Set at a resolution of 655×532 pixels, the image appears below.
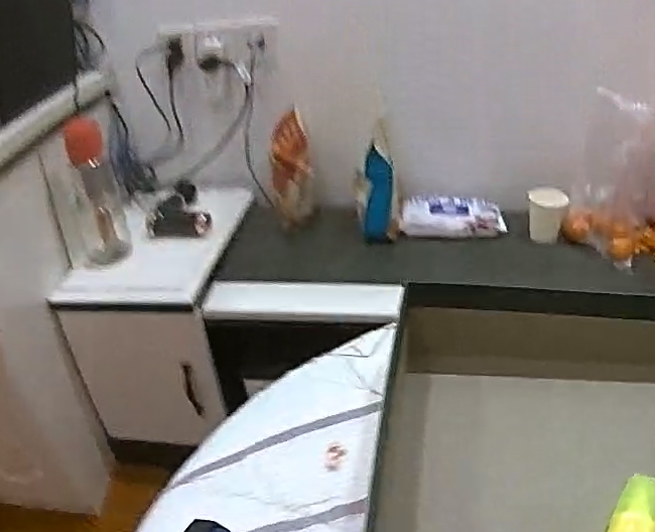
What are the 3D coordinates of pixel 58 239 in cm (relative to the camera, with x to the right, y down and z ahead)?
(-50.4, -6.1, 108.1)

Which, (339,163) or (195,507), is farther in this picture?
(339,163)

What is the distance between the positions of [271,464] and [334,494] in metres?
0.042

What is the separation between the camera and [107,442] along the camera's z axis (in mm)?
1230

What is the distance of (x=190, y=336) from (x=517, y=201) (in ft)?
2.238

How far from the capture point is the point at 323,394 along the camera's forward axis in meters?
0.381

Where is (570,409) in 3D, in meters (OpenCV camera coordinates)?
(0.144, 0.085, 0.343)

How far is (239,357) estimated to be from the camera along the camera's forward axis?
107.1 cm

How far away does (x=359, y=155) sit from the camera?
1224 millimetres

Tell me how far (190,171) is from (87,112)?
10.46 inches

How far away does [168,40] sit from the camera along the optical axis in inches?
45.73

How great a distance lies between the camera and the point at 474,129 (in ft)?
3.778

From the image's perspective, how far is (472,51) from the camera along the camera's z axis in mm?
1078

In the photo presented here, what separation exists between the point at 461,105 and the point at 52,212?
0.778 meters

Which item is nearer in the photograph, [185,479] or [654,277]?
[185,479]

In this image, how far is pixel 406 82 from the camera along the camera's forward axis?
3.711ft

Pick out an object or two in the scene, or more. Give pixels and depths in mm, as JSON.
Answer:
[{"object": "white striped cloth", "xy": [264, 490], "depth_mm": 319}, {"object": "low dark cabinet", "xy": [466, 263], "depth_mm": 1070}, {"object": "shallow dark-rimmed box", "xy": [586, 313], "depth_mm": 357}]

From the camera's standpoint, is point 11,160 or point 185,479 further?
point 11,160
